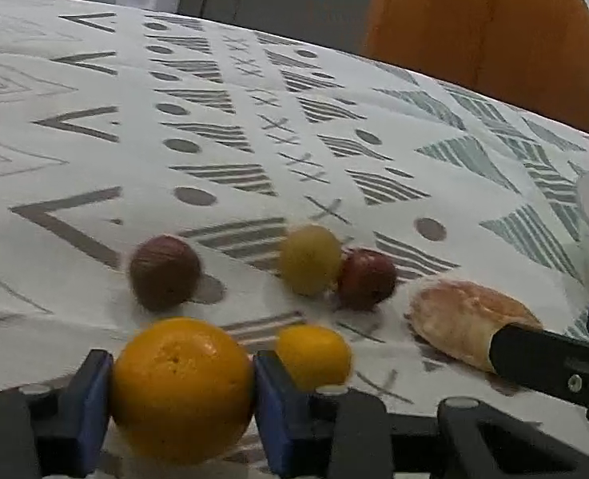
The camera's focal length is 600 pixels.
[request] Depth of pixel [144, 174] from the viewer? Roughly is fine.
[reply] 10 inches
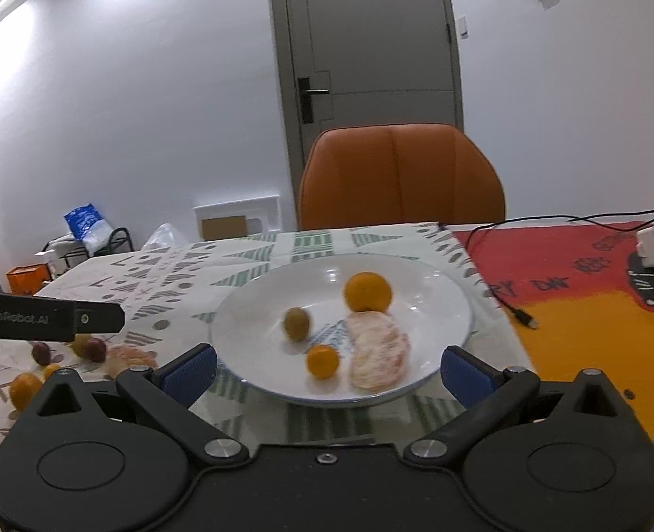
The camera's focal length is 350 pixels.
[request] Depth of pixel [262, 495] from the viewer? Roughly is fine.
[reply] 2 inches
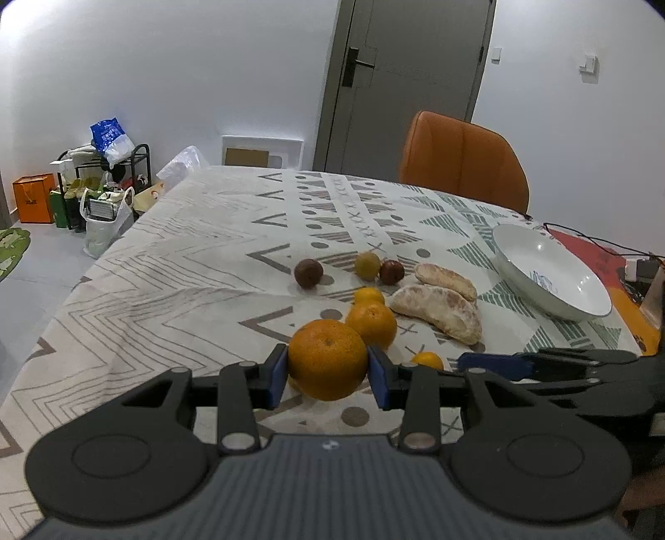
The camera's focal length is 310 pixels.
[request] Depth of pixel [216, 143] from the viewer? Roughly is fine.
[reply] 61 inches
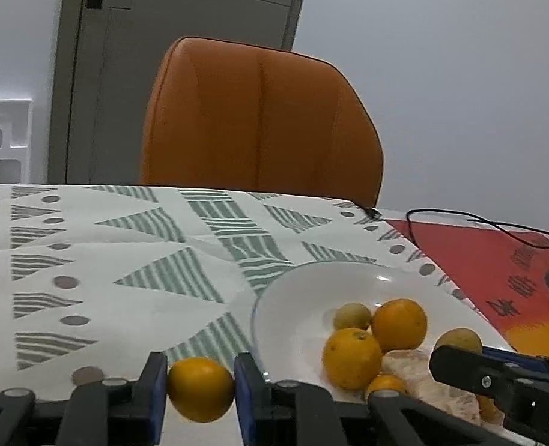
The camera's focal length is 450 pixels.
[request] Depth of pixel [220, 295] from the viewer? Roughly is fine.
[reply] 13 inches
